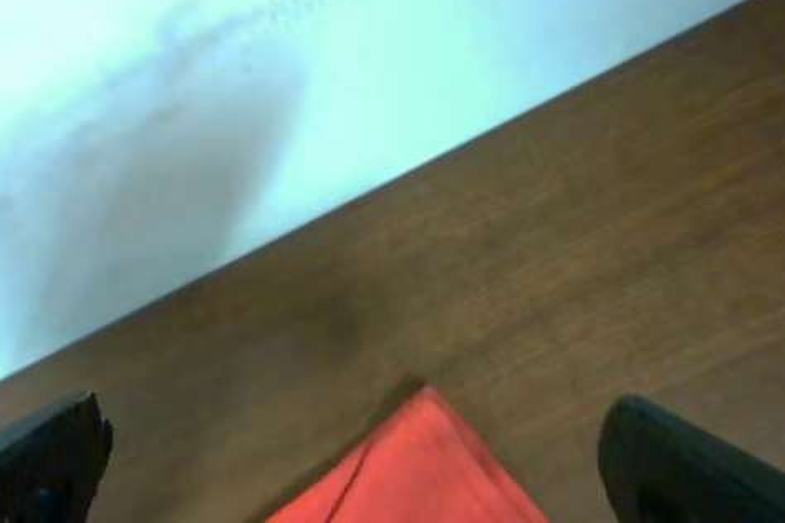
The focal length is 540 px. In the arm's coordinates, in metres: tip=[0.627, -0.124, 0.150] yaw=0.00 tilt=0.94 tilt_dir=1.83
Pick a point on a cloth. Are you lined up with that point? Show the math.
Cloth: pixel (421, 474)
Going straight down, the gripper lands at: (472, 462)
Error right in the picture ≈ -0.021 m
Error up in the picture ≈ -0.004 m
Picture right, in the arm's axes = (cos(yaw), sin(yaw)) = (cos(0.00), sin(0.00)) = (1.000, 0.000)
Picture up, in the arm's axes = (-sin(yaw), cos(yaw)) = (0.000, 1.000)
Move = error right · picture right + error up · picture up = -0.021 · (1.000, 0.000) + (-0.004) · (0.000, 1.000) = (-0.021, -0.004) m
Target = tip + move = (0.627, -0.124) + (-0.021, -0.004) = (0.606, -0.128) m
Length of the move = √((-0.021)² + (-0.004)²) = 0.021 m
Lined up (within 0.02 m)? 0.021 ≥ 0.02, so no
